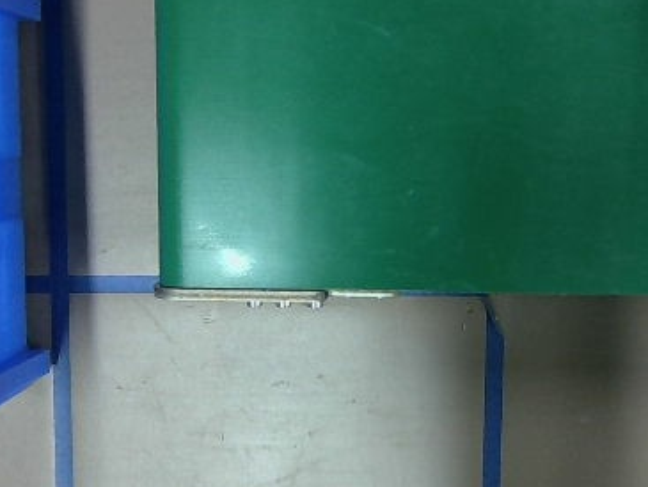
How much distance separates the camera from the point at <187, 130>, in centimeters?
38.4

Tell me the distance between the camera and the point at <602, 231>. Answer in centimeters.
36.7

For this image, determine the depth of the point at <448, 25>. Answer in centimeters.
36.5

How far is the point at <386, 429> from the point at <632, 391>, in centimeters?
13.8

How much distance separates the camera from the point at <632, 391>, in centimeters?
44.2

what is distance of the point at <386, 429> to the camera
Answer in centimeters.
46.0

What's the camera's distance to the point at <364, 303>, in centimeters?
45.4

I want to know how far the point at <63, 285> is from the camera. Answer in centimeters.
47.2

